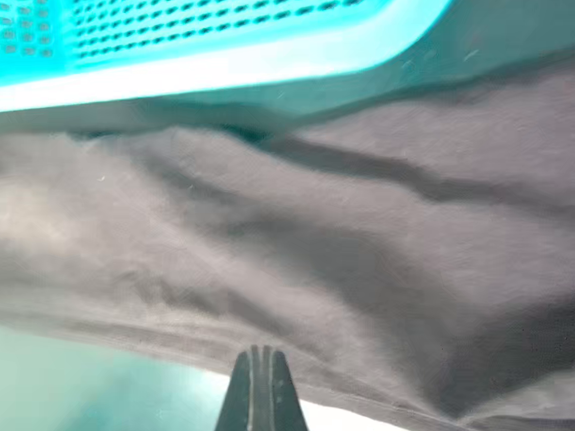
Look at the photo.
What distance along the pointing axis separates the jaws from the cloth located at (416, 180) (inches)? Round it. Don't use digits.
Four inches.

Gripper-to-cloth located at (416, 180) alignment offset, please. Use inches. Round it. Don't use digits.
Four inches to the right / zero inches up.

